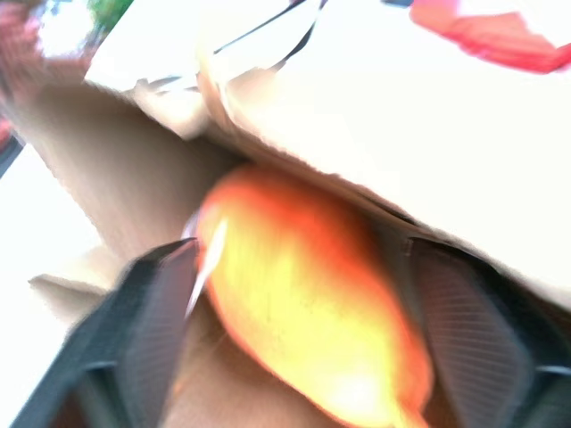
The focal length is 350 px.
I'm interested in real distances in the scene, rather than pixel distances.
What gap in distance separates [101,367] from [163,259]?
0.083ft

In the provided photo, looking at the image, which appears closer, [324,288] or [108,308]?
[108,308]

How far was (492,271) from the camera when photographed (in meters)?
0.071

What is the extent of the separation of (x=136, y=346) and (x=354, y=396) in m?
0.052

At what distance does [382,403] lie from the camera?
0.267 ft

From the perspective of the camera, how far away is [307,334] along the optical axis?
8.9 centimetres

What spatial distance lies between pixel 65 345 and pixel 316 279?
57mm

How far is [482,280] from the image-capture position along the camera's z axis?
0.070 metres

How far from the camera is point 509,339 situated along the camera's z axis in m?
0.061

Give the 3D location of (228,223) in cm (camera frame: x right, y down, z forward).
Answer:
(-1.5, 0.3, 10.0)

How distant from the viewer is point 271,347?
0.092 metres

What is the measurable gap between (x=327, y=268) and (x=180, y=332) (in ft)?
0.130

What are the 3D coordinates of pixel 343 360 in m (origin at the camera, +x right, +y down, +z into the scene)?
(0.015, 0.036, 0.085)

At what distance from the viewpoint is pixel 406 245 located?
0.096 m

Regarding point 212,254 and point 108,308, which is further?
point 212,254

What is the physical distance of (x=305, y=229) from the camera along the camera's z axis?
0.098 m

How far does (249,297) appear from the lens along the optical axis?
0.310ft

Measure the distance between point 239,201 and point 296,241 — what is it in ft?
0.068

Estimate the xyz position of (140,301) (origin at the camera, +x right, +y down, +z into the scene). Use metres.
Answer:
(-0.026, 0.017, 0.065)
